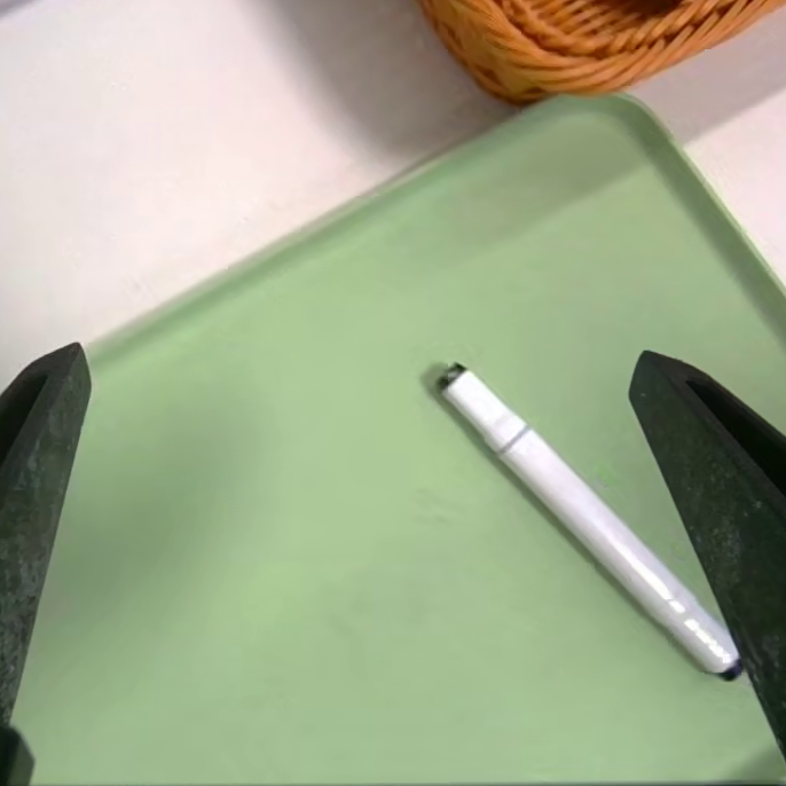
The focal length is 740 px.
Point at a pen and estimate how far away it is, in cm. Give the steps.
Location: (576, 513)
Endpoints: (444, 370), (738, 674)
Size in pixels = √((738 - 444)² + (674 - 370)²) = 423 px
Actual size ≈ 15.4 cm
Distance from the camera = focal length · actual size / size in pixels = 740 · 15.4 / 423 = 26.9 cm
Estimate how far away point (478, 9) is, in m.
0.234
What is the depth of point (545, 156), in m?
0.315
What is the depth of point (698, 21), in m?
0.235
